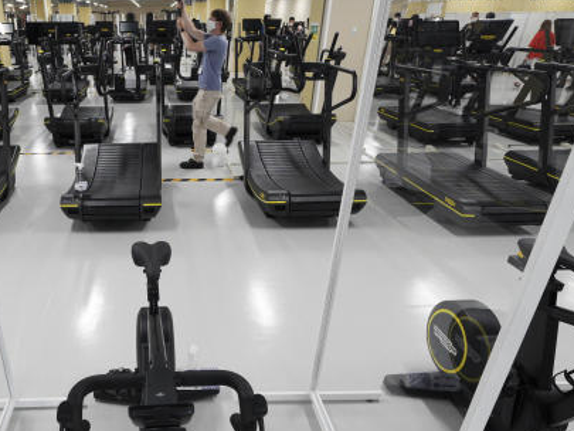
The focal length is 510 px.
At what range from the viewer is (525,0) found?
17108 mm

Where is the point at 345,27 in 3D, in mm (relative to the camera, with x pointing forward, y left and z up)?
(10004, -844, 3337)

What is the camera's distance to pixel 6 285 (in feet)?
11.6

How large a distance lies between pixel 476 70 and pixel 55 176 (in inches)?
198

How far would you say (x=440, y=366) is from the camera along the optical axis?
2.97m

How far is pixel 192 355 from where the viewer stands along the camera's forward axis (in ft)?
9.55

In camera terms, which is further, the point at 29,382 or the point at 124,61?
the point at 124,61

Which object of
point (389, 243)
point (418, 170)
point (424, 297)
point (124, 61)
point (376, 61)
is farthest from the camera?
point (124, 61)

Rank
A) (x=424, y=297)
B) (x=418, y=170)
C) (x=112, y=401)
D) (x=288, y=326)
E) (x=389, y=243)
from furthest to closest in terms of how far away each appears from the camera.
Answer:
(x=418, y=170) → (x=389, y=243) → (x=424, y=297) → (x=288, y=326) → (x=112, y=401)

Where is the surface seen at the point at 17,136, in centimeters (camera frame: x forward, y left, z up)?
(804, 469, 139)

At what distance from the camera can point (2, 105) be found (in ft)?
18.0

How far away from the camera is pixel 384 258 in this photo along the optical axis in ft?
15.5

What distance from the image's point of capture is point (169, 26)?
262 inches

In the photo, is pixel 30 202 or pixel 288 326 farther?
pixel 30 202

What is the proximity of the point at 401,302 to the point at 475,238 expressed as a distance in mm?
1700

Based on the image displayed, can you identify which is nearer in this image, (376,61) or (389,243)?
(376,61)

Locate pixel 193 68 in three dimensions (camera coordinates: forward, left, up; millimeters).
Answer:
(11449, 2231, 3253)

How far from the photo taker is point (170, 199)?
18.9ft

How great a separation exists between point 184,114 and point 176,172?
180 cm

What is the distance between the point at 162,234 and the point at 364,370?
2.43 metres

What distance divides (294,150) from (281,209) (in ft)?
4.56

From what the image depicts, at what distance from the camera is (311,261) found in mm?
4529

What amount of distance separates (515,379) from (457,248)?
109 inches
